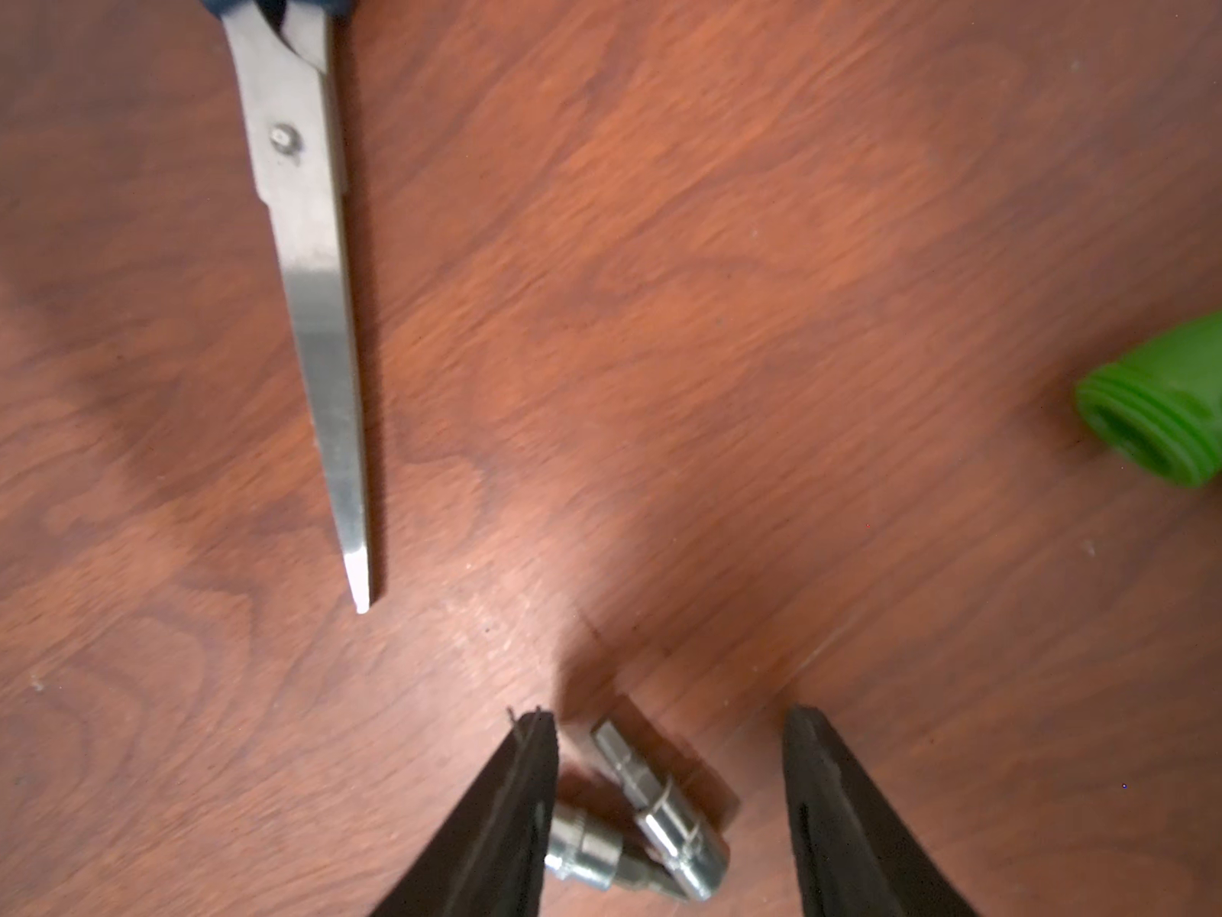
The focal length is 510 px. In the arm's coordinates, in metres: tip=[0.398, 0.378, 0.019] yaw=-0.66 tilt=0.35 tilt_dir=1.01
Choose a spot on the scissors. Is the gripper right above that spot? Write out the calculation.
Scissors: at (279, 33)
Spot straight below the gripper: (677, 726)
Gap right in the image ~ -0.069 m
Gap up in the image ~ 0.116 m
Image right, in the arm's axes = (cos(yaw), sin(yaw)) = (cos(-0.66), sin(-0.66)) = (0.790, -0.613)
Image up, in the arm's axes = (-sin(yaw), cos(yaw)) = (0.613, 0.790)
Move = gap right * image right + gap up * image up = -0.069 * (0.790, -0.613) + 0.116 * (0.613, 0.790) = (0.017, 0.134) m
Goal = tip + move = (0.398, 0.378) + (0.017, 0.134) = (0.415, 0.512) m
Distance to move = sqrt(0.017**2 + 0.134**2) = 0.135 m
Lined up (within 0.02 m)? 0.135 >= 0.02, so no
